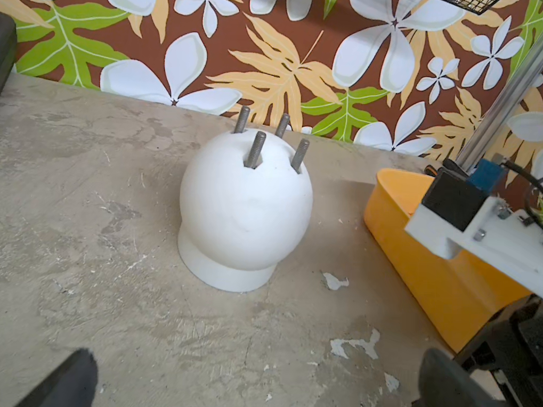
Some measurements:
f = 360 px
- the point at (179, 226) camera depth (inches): 14.0
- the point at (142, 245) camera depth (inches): 12.7
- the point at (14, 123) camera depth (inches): 14.8
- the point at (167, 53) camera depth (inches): 21.2
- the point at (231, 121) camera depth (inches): 23.1
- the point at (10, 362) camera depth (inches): 8.6
